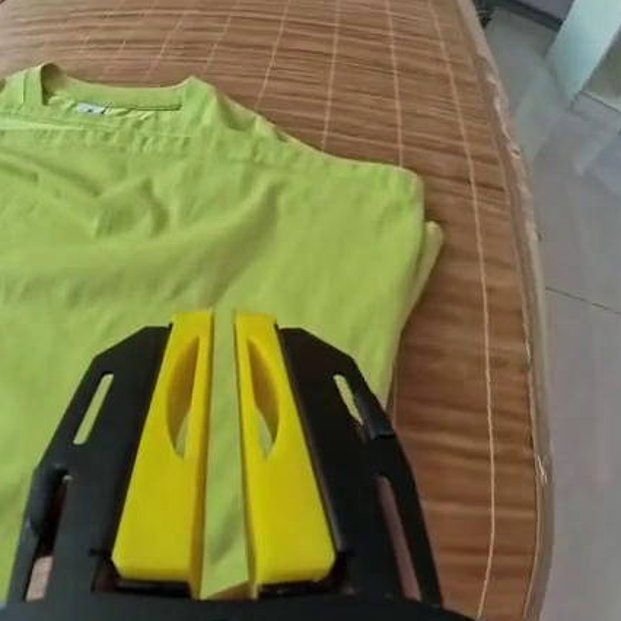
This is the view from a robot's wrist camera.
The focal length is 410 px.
How far into the scene is the spot at pixel x=368, y=41, counting from the camera? Measure in mm. A rough figure will do. 429
At what distance from the camera does the spot at pixel x=166, y=75 appear? Measure in mm. A rough figure will do. 368
How much distance separates the camera from the spot at pixel x=489, y=391? Measure in mm. A rough figure will do. 256
So how far away from us is the spot at pixel x=28, y=341 in this picture? Measure in mm. A rough figure will do. 216
Let me know the depth of the spot at pixel x=438, y=407. Measure in mm. A rough figure will do. 245
